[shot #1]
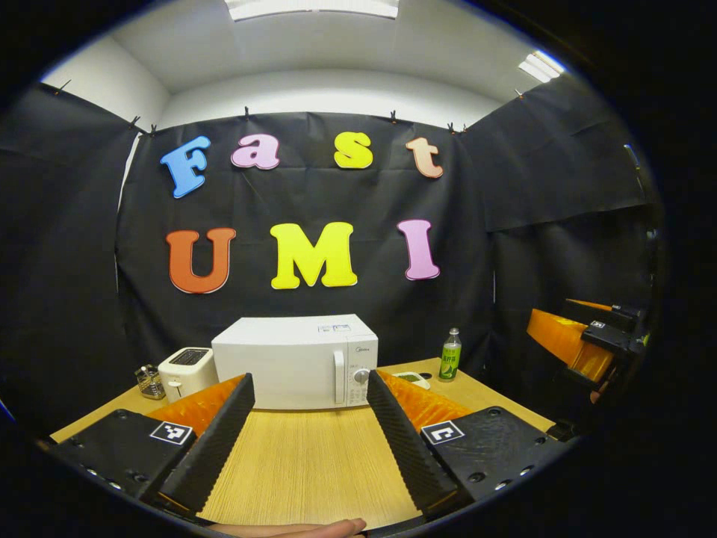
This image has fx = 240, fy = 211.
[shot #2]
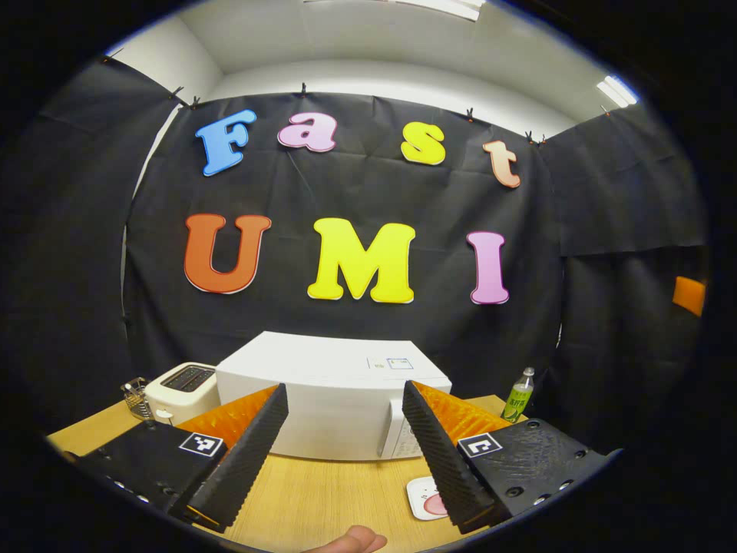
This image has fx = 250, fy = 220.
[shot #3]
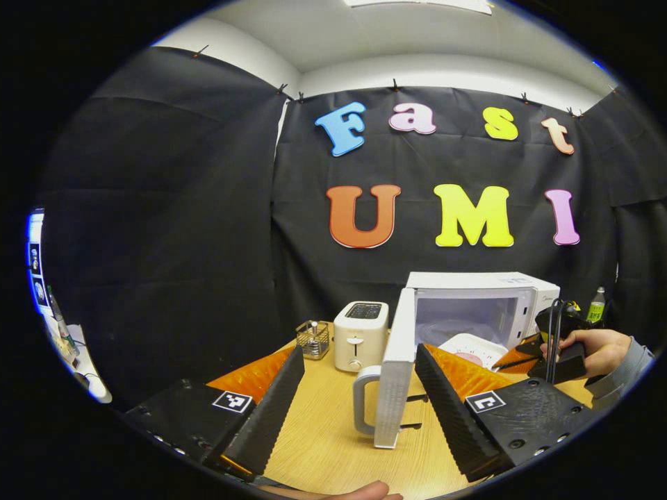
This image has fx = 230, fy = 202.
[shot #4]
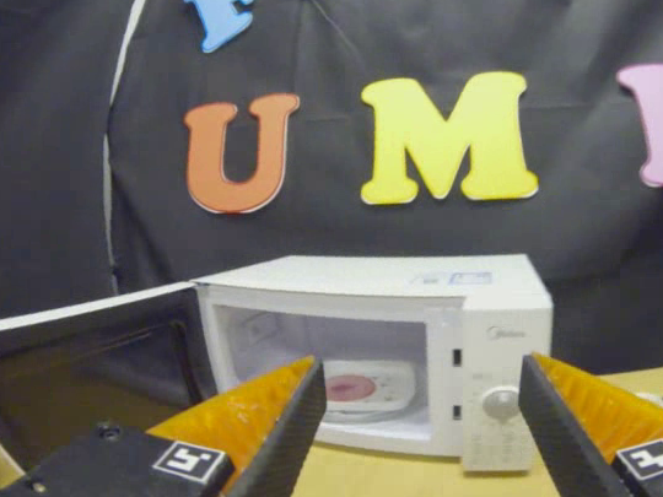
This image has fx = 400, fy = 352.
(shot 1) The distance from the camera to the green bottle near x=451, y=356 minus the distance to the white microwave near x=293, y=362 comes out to 16cm.
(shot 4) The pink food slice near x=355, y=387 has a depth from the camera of 56cm.
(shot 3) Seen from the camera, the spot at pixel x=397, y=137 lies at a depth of 86cm.
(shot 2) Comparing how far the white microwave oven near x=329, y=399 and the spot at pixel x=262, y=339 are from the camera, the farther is the spot at pixel x=262, y=339.
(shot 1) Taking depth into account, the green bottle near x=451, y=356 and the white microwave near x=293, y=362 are 46cm apart.
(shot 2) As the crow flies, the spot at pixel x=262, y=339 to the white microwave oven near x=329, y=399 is 28cm.
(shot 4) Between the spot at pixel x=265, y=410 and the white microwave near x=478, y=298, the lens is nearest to the spot at pixel x=265, y=410.
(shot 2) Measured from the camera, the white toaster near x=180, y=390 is 31cm away.
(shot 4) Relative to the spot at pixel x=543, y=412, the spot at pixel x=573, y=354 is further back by 50cm.
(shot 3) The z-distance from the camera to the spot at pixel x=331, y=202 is 92cm.
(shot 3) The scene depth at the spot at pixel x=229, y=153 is 76cm.
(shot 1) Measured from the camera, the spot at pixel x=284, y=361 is 48cm away.
